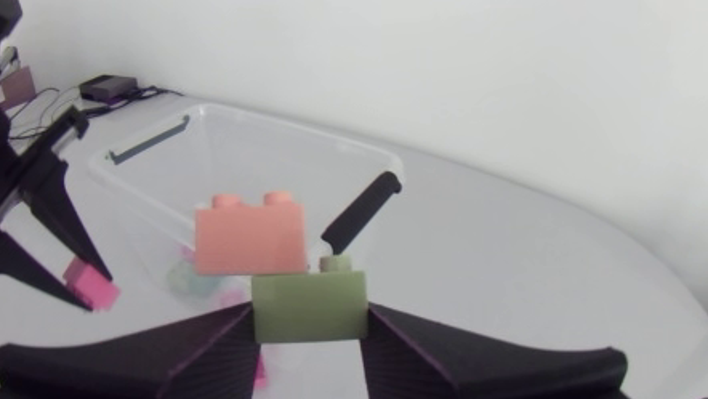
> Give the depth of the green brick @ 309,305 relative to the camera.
It's roughly 4 inches from the lens.
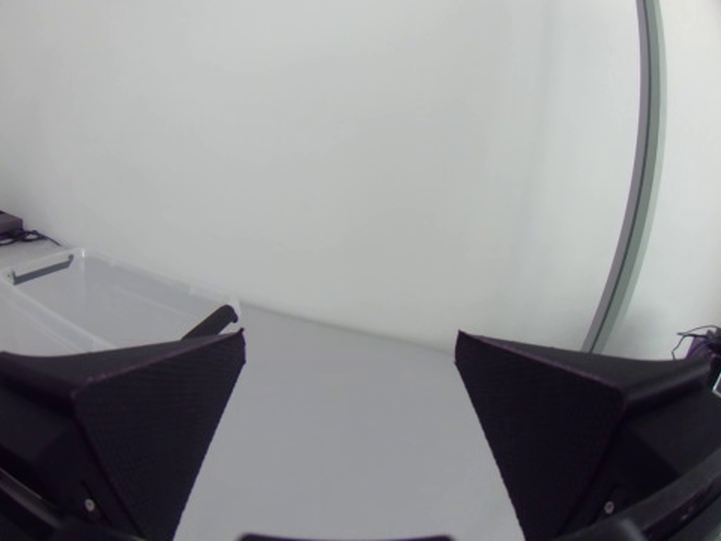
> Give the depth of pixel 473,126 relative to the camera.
It's roughly 28 inches from the lens.
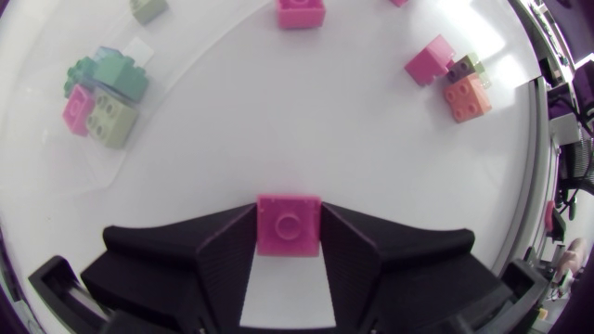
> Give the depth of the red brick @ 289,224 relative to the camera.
It's roughly 4 inches from the lens.
